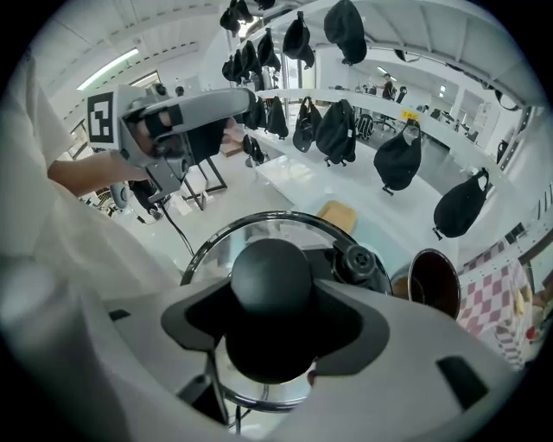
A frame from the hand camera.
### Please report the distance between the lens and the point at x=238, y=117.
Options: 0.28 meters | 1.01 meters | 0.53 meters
1.01 meters

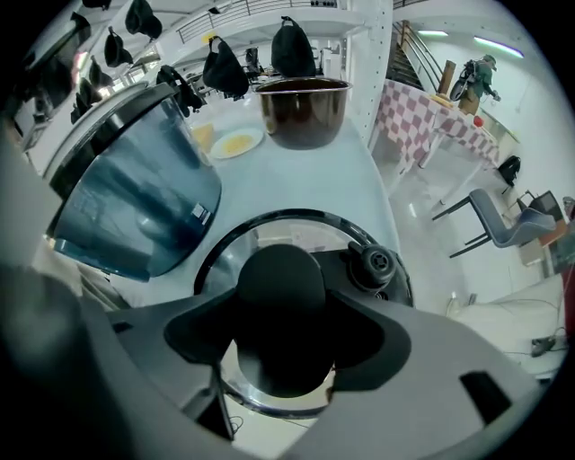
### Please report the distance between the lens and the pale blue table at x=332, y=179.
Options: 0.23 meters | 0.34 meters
0.23 meters

